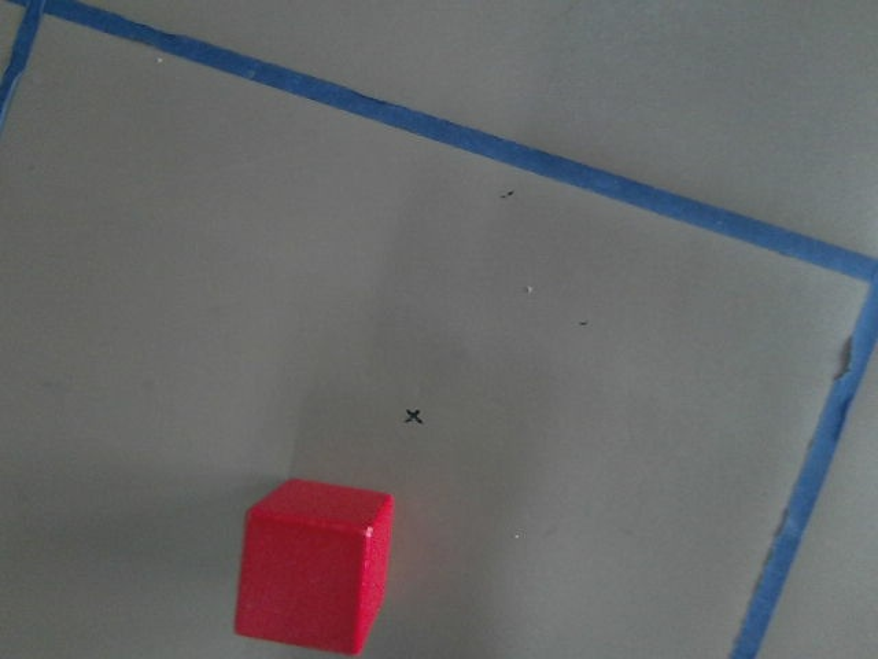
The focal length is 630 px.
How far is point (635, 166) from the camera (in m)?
0.275
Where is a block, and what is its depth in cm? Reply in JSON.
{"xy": [316, 556], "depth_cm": 23.8}
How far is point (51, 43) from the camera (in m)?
0.302
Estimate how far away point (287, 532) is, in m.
0.239
